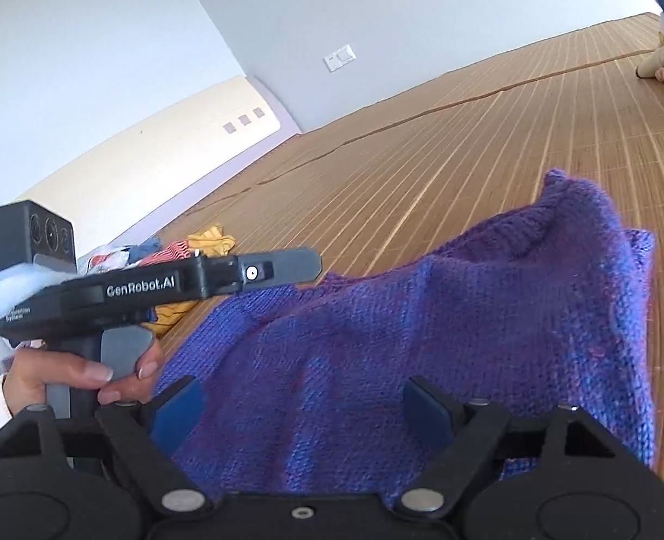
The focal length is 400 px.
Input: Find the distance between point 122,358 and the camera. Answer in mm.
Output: 231 mm.
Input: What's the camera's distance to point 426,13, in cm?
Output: 150.0 cm.
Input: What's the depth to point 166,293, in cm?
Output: 19.4 cm.
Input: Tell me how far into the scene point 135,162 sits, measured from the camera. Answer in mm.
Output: 1630 mm.
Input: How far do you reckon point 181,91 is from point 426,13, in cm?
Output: 128.5 cm.
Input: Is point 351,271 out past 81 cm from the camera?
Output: Nope.
